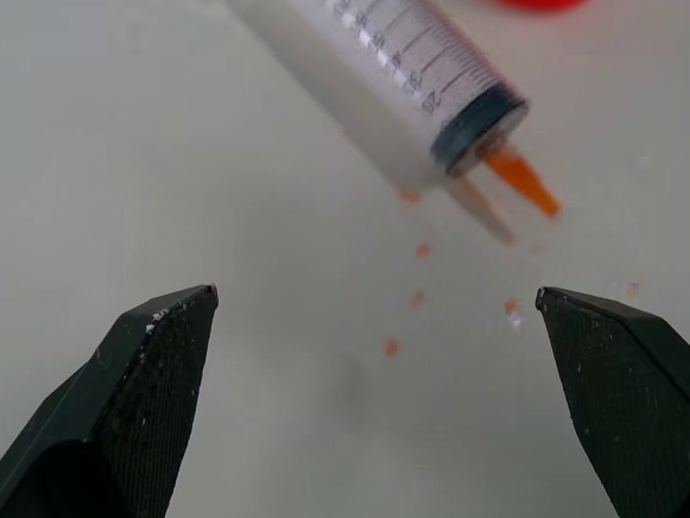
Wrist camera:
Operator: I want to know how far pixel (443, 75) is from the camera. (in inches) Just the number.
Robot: 6.3
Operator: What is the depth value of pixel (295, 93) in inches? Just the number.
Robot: 7.2
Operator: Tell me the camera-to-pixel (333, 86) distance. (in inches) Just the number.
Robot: 7.3
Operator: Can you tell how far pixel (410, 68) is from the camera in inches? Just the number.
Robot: 6.4
